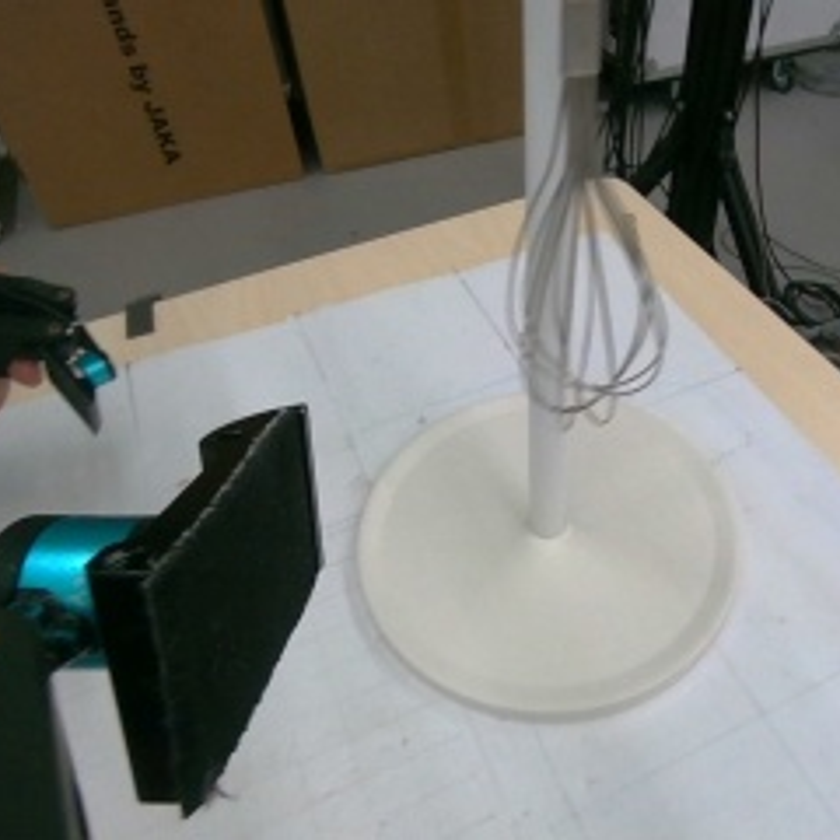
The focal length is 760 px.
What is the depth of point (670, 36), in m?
2.09
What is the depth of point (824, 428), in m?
0.50
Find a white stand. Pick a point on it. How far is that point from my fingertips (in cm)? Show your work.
Where the fingertips would meet: pixel (584, 463), depth ≈ 11.2 cm
White stand: pixel (558, 624), depth ≈ 37.6 cm
Ahead = object depth − fingertip depth = 37.6 − 11.2 = 26.4 cm
Right of the fingertips ≈ 0.8 cm
Down from the fingertips ≈ 9.5 cm
Total distance = √(ahead² + right² + down²) = √(26.4² + 0.8² + 9.5²) = 28.1 cm
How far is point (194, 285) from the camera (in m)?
1.64
